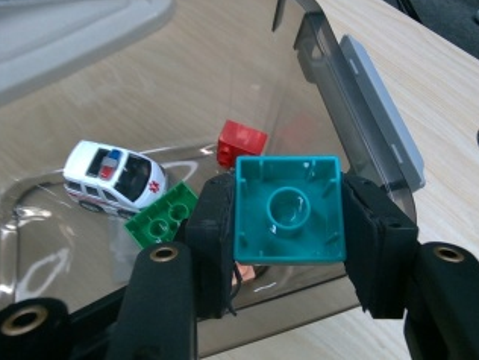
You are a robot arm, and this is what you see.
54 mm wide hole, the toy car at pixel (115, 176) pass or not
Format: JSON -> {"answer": true}
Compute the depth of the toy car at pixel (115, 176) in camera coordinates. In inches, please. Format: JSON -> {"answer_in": 8.2}
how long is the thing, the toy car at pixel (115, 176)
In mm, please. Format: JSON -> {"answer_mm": 63}
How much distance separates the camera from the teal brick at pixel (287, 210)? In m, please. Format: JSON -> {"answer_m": 0.097}
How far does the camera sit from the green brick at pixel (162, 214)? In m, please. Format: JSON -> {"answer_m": 0.217}
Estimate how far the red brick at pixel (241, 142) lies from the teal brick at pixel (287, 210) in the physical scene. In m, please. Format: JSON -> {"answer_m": 0.140}
